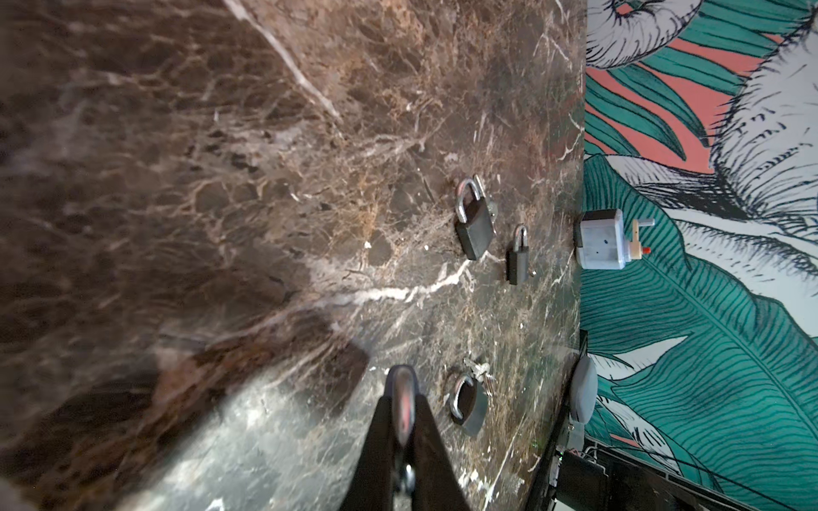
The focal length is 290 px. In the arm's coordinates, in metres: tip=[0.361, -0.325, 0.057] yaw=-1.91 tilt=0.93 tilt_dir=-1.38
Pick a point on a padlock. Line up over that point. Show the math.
Padlock: pixel (475, 229)
Going straight down, the gripper lands at: (326, 373)
Gap right in the image ≈ 0.108 m
Gap up in the image ≈ 0.056 m
Image right, in the arm's axes = (cos(yaw), sin(yaw)) = (cos(-1.91), sin(-1.91)) = (-0.333, -0.943)
Image up, in the arm's axes = (-sin(yaw), cos(yaw)) = (0.943, -0.333)
Move = gap right · image right + gap up · image up = 0.108 · (-0.333, -0.943) + 0.056 · (0.943, -0.333) = (0.017, -0.120) m
Target = tip + move = (0.361, -0.325) + (0.017, -0.120) = (0.378, -0.445) m
Distance to move = √(0.017² + (-0.120)²) = 0.121 m
Already lined up (within 0.02 m)? 0.121 ≥ 0.02, so no
